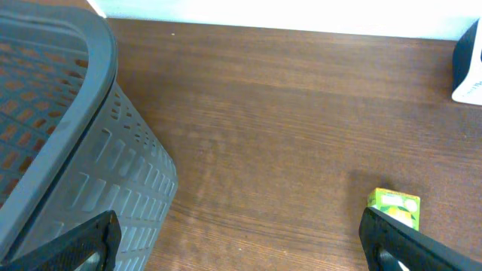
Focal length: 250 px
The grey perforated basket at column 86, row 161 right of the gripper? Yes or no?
No.
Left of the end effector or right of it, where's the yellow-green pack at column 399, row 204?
Right.
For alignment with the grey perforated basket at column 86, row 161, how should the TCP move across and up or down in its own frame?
11.0 cm left, 2.0 cm down.
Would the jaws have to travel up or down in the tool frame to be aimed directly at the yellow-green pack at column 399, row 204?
Down.
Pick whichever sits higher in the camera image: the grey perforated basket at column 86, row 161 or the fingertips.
The grey perforated basket at column 86, row 161.
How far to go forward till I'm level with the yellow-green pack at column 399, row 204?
17.6 cm.
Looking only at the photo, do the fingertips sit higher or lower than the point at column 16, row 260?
Higher.
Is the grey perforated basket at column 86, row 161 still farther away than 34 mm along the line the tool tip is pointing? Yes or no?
Yes.
